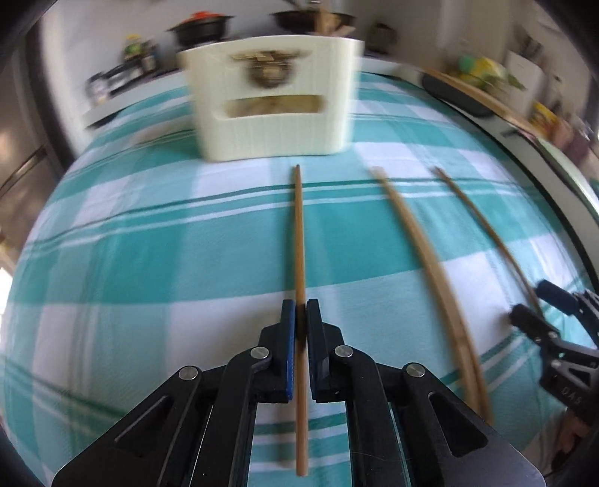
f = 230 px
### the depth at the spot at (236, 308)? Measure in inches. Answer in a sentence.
The depth of the spot at (236, 308) is 5.2 in.

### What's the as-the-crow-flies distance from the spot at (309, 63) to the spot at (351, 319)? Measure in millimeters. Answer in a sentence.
The 3D distance between the spot at (309, 63) and the spot at (351, 319) comes to 195 mm.

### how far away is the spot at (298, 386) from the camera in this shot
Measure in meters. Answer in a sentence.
The distance between the lens and the spot at (298, 386) is 0.101 m.

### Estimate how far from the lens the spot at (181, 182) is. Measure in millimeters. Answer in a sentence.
The spot at (181, 182) is at a depth of 206 mm.

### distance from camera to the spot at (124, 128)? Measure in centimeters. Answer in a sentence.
The estimated depth of the spot at (124, 128) from the camera is 34.2 cm.

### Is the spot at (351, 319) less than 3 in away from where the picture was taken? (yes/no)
no

